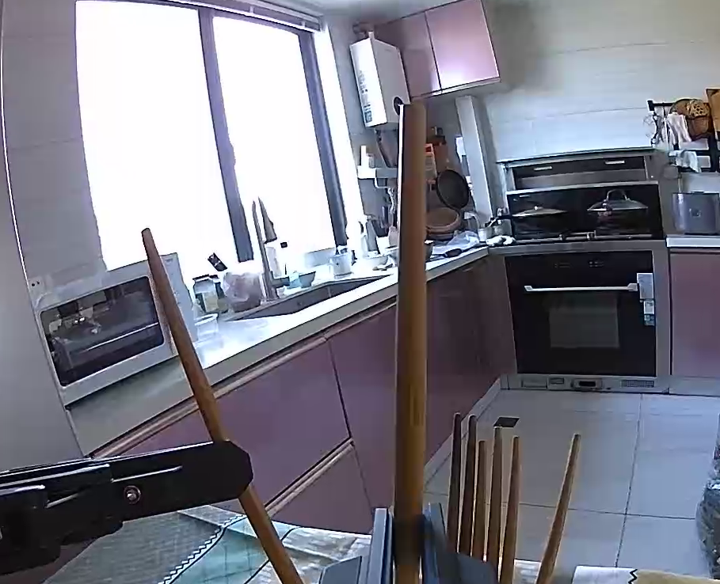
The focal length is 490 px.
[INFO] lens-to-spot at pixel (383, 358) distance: 5.2 ft
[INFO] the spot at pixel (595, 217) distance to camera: 7.4 ft
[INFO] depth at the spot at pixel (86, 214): 4.3 ft
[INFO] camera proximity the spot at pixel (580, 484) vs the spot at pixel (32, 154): the spot at pixel (32, 154)
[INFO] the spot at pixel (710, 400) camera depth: 6.2 ft
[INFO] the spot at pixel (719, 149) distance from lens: 6.8 ft
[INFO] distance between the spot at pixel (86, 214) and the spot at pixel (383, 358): 3.5 ft
